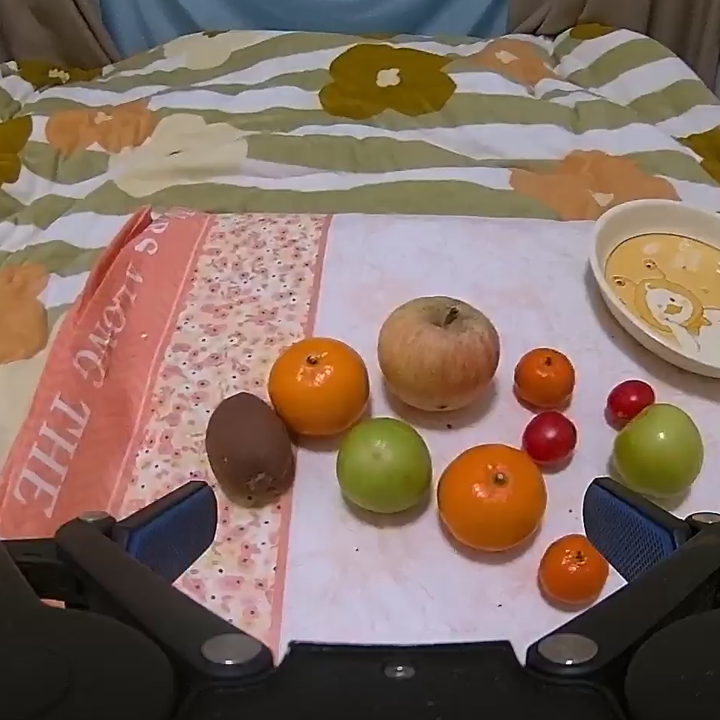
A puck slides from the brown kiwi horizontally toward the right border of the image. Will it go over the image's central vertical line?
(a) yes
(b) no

a

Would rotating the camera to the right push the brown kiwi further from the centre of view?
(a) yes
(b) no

a

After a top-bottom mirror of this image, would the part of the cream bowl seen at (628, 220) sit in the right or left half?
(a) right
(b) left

a

